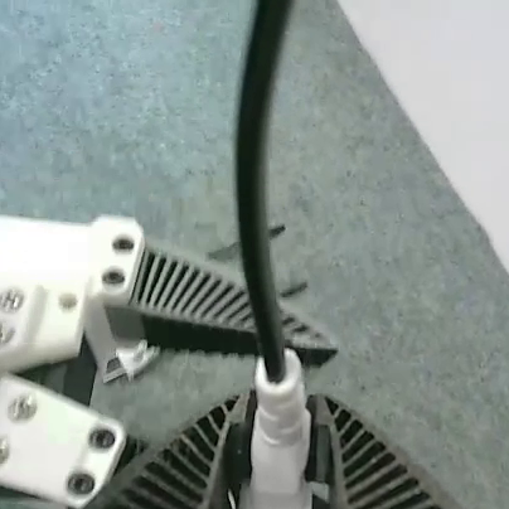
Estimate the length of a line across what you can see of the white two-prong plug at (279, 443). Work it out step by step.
Actual size ≈ 1.3 cm
Endpoints: (250, 440), (309, 447)
Size in the image = √((309 − 250)² + (447 − 440)²) = 59 px
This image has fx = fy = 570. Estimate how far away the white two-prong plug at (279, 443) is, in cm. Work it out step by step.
Depth = focal length × actual size / size in the image = 570 × 1.3 / 59 = 12.6 cm
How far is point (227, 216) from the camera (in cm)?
49.2
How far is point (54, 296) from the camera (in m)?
0.145
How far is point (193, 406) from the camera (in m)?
0.395
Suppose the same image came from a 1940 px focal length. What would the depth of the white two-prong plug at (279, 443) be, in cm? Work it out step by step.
Depth = focal length × actual size / size in the image = 1940 × 1.3 / 59 = 42.7 cm
